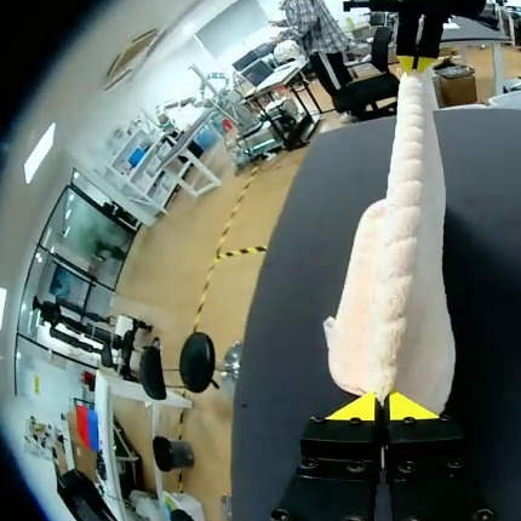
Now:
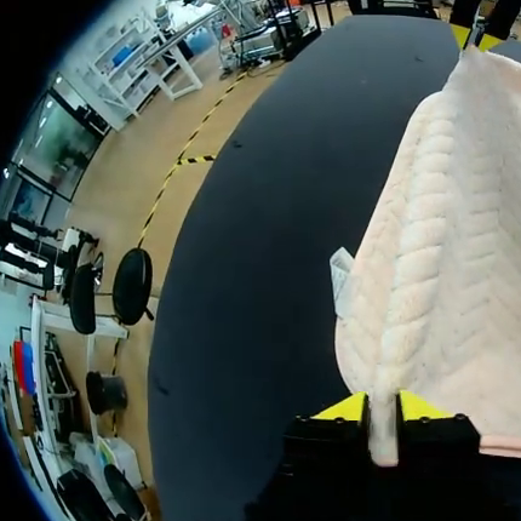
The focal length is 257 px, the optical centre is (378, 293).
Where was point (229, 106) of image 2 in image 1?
[251, 200]
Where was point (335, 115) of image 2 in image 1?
[317, 243]
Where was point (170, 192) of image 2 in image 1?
[216, 283]
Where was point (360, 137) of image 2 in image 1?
[331, 256]
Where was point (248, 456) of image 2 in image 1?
[294, 428]
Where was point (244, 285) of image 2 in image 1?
[288, 342]
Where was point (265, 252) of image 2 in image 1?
[296, 325]
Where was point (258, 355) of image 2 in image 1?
[298, 373]
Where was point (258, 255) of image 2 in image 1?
[293, 327]
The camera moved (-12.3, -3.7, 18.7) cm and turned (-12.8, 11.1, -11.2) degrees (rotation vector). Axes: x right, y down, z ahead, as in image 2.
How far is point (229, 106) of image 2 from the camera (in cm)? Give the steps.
Match in image 1: (251, 200)
Lens distortion: too large to triangulate
Depth by eye: about 116.9 cm
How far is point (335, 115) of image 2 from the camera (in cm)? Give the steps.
Match in image 1: (317, 243)
Lens distortion: too large to triangulate
Depth by eye: about 21.3 cm
